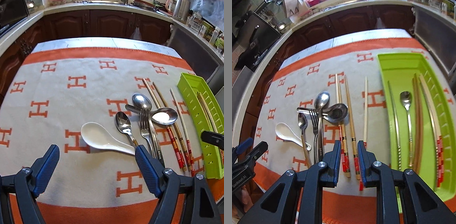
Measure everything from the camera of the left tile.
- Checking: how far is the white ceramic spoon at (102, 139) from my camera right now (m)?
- 0.203 metres, roughly.
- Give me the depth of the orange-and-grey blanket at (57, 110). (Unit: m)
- It's 0.231 metres away.
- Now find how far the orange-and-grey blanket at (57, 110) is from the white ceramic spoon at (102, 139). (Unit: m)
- roughly 0.113 metres
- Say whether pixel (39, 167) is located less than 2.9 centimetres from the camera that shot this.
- no
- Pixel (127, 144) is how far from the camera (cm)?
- Somewhere near 21.3 centimetres.
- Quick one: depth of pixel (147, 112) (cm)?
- Maybe 24.2 centimetres.
